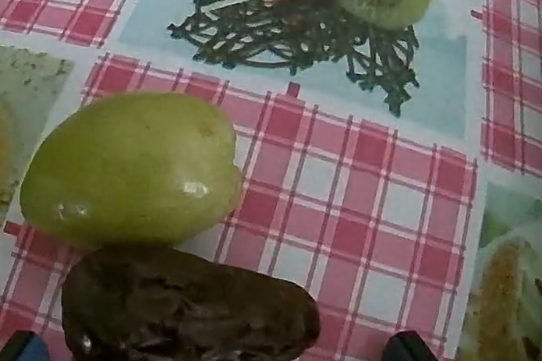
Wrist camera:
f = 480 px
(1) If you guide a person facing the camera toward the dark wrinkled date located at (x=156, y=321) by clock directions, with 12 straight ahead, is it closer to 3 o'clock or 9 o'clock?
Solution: 3 o'clock
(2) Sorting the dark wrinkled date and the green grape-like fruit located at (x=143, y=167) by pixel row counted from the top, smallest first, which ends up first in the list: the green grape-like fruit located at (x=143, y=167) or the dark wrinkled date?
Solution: The green grape-like fruit
